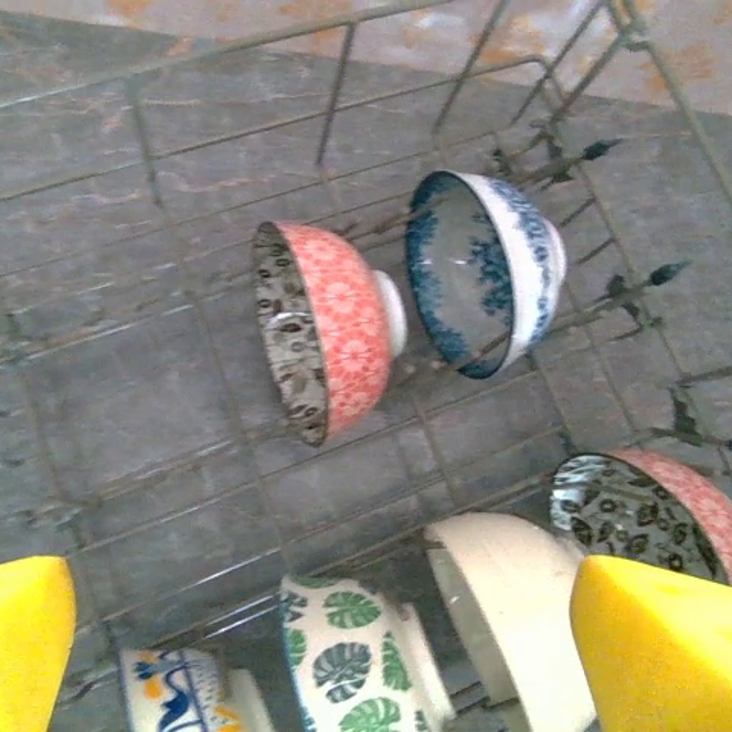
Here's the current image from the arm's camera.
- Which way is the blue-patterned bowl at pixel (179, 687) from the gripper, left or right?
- Left, I think.
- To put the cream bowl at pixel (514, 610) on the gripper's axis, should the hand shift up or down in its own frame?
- In the gripper's frame, the vertical direction toward the cream bowl at pixel (514, 610) is down.
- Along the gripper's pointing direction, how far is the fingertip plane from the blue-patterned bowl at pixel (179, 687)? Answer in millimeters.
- 100 mm more.
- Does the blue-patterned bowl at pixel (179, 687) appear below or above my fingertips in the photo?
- The blue-patterned bowl at pixel (179, 687) appears below the fingertips in the photo.
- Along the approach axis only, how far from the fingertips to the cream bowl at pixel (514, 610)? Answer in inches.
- Estimated 4.4 in.
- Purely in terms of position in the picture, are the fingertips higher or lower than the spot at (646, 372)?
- In the picture, the fingertips appear lower than the spot at (646, 372).
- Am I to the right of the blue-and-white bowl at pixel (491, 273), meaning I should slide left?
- Nope
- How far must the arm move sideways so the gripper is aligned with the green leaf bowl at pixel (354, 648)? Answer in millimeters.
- Around 14 mm to the right.
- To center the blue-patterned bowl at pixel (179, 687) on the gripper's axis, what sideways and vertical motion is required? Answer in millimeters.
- To line the gripper up with the blue-patterned bowl at pixel (179, 687) in its own frame, it should move 62 mm to the left and 167 mm down.
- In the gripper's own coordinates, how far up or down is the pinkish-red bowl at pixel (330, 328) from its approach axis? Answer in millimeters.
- The up/down offset of the pinkish-red bowl at pixel (330, 328) from the tool axis, in the gripper's frame, is 27 mm down.
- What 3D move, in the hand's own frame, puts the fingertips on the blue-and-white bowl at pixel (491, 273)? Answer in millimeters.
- Shift 105 mm to the right, 41 mm down and 288 mm forward.
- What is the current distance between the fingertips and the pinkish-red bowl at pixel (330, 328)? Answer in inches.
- 6.7 in away.
